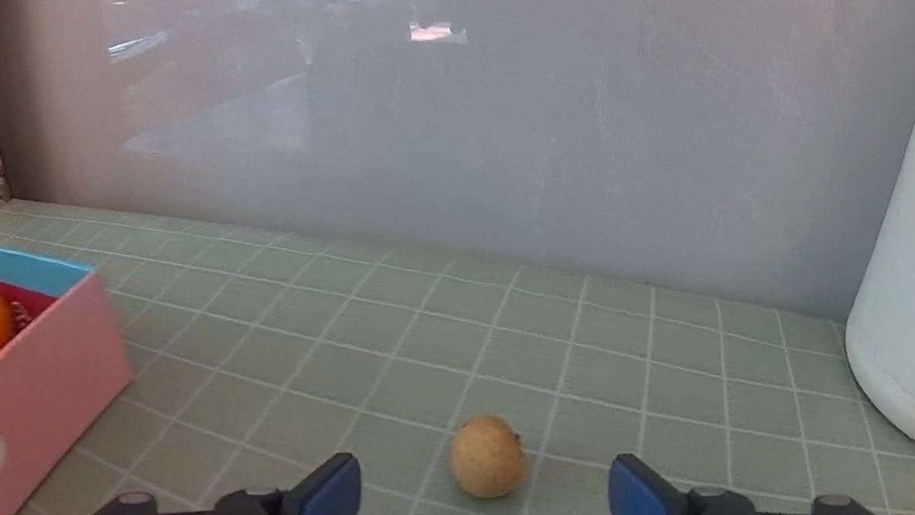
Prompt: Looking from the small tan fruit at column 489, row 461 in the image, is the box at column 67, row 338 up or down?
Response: up

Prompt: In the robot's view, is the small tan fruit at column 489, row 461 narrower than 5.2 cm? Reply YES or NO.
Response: YES

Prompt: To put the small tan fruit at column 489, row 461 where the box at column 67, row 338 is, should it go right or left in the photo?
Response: left

